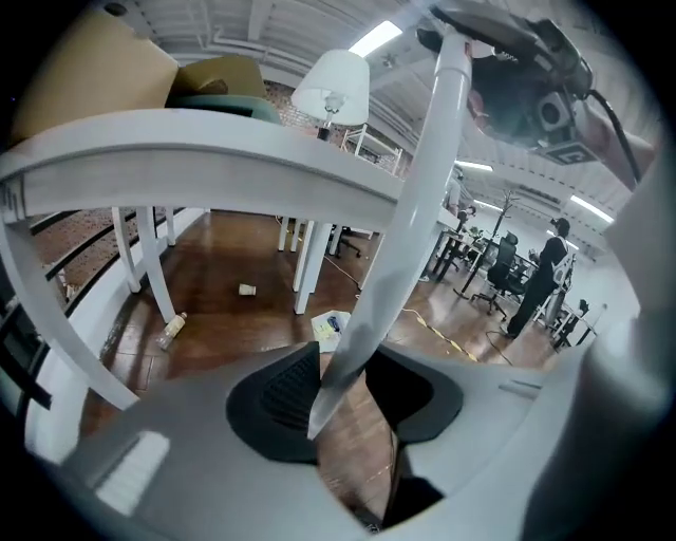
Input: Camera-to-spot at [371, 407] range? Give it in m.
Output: It's 0.557 meters away.
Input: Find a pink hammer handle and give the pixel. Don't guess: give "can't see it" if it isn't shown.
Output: can't see it
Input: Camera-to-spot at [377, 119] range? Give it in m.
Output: I'd say 2.707 meters.
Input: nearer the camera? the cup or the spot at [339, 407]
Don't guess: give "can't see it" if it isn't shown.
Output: The spot at [339, 407] is the nearer one.
